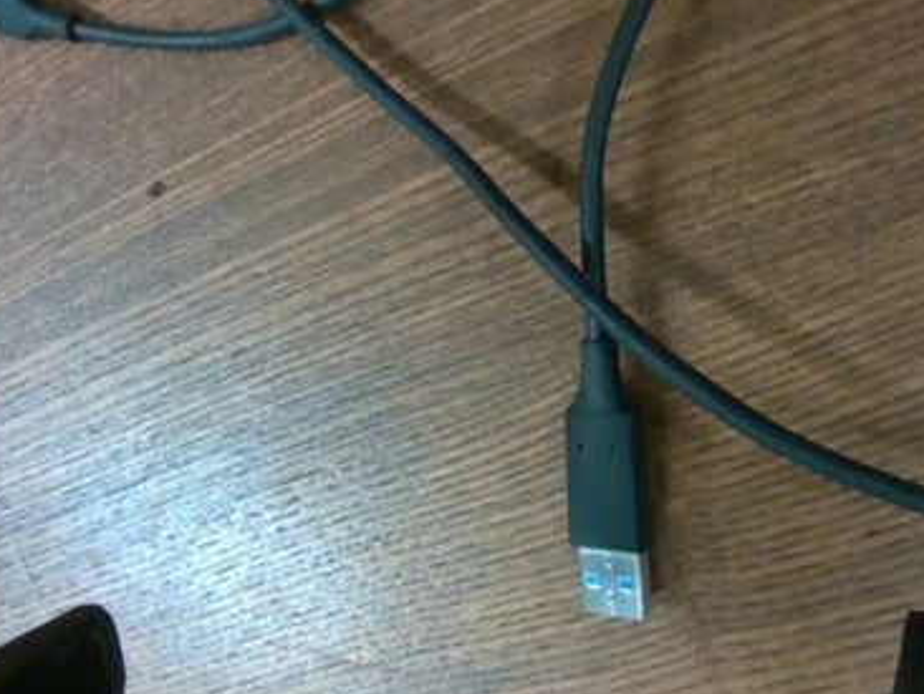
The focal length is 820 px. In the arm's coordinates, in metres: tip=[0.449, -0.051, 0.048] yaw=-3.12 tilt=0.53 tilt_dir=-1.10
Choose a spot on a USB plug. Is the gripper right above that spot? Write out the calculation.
USB plug: pixel (607, 455)
Going straight down, the gripper lands at: (593, 563)
Offset right in the image ≈ 0.002 m
Offset up in the image ≈ 0.019 m
Image right, in the arm's axes = (cos(yaw), sin(yaw)) = (cos(-3.12), sin(-3.12)) = (-1.000, -0.022)
Image up, in the arm's axes = (-sin(yaw), cos(yaw)) = (0.022, -1.000)
Move = offset right · image right + offset up · image up = 0.002 · (-1.000, -0.022) + 0.019 · (0.022, -1.000) = (-0.002, -0.019) m
Goal = tip + move = (0.449, -0.051) + (-0.002, -0.019) = (0.447, -0.070) m
Distance to move = √((-0.002)² + (-0.019)²) = 0.019 m
Lined up (within 0.02 m)? 0.019 < 0.02, so yes
